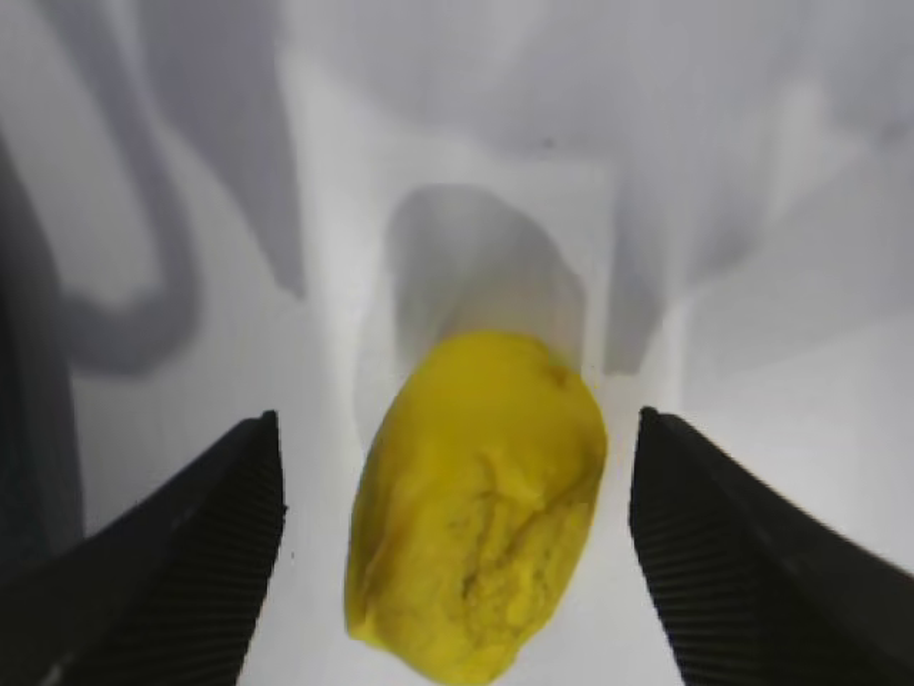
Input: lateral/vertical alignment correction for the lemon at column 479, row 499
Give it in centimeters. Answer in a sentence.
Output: Along its own axes, the gripper should go toward the lemon at column 479, row 499 by 0.4 centimetres to the right and 0.1 centimetres down.
